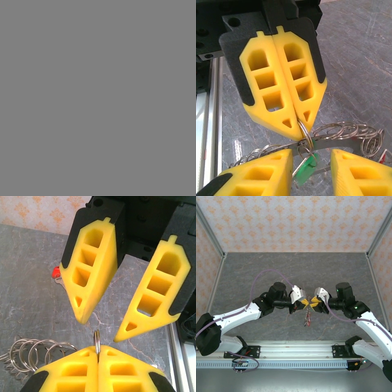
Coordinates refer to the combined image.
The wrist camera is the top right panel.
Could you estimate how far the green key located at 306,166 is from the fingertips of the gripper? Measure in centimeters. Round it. 2 cm.
